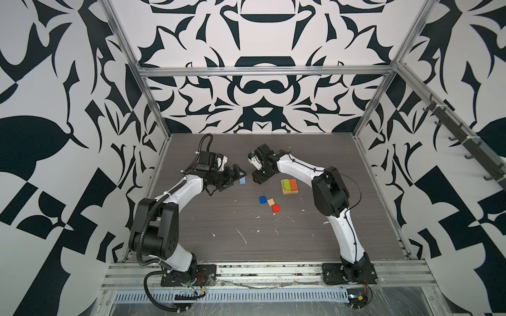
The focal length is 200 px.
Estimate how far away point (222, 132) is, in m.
1.271
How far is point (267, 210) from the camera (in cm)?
92.7
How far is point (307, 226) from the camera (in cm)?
87.6
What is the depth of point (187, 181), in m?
0.602
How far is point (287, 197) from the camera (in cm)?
96.1
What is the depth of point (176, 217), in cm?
48.7
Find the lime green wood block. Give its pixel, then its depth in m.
(286, 182), 0.992 m
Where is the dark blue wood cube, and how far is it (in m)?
(263, 200), 0.943 m
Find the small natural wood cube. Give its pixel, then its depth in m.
(271, 201), 0.935 m
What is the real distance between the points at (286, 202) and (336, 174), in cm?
39.8
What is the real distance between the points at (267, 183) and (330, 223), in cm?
41.0
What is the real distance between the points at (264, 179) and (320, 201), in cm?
34.3
